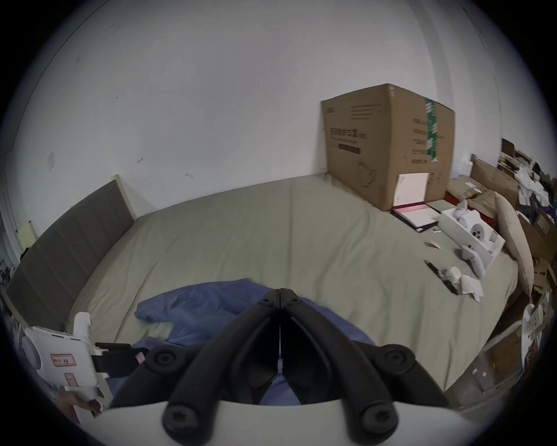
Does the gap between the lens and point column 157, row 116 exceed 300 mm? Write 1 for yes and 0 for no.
1

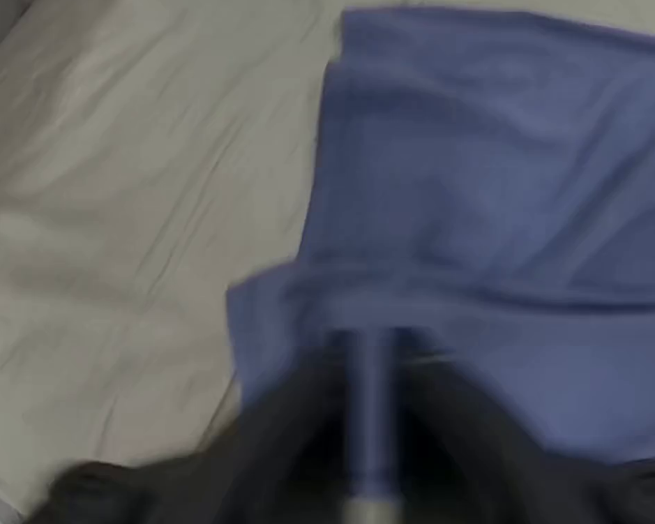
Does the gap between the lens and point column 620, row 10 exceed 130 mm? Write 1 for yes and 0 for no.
1

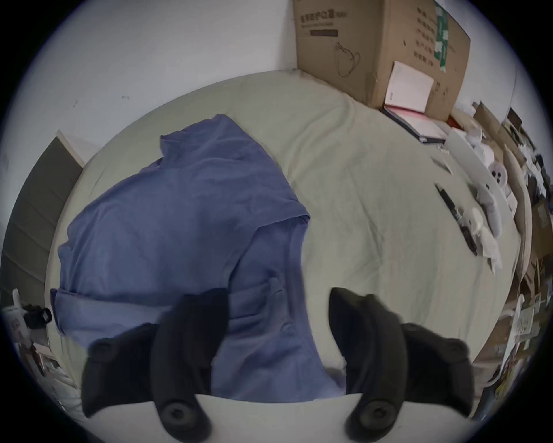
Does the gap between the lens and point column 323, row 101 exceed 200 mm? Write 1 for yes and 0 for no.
1

